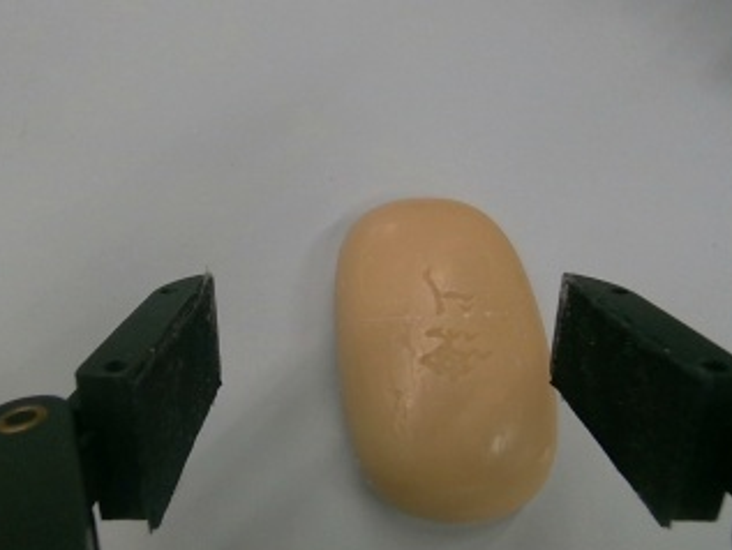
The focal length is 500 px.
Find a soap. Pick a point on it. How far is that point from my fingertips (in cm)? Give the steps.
Where the fingertips would meet: pixel (375, 310), depth ≈ 11.4 cm
Soap: pixel (442, 357), depth ≈ 12.9 cm
Ahead = object depth - fingertip depth = 12.9 - 11.4 = 1.5 cm
Right of the fingertips ≈ 1.8 cm
Down from the fingertips ≈ 1.3 cm
Straight-line distance = sqrt(ahead^2 + right^2 + down^2) = sqrt(1.5^2 + 1.8^2 + 1.3^2) = 2.7 cm
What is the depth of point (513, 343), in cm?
13.2
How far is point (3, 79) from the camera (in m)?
0.199
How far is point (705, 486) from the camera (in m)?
0.068
